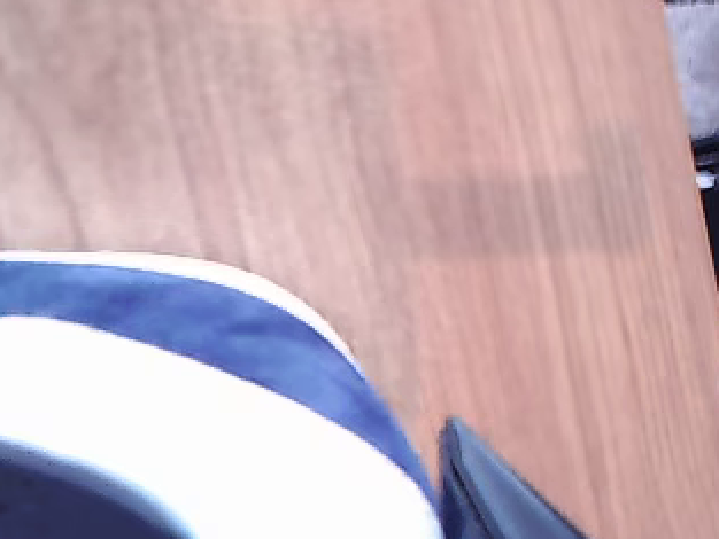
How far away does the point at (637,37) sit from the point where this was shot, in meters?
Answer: approximately 0.170 meters
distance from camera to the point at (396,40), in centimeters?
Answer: approximately 16.8 centimeters
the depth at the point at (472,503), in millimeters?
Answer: approximately 107 millimeters
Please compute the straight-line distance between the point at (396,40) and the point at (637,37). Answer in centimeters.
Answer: approximately 3.9 centimeters
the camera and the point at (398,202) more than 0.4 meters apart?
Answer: no
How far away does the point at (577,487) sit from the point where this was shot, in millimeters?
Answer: approximately 179 millimeters
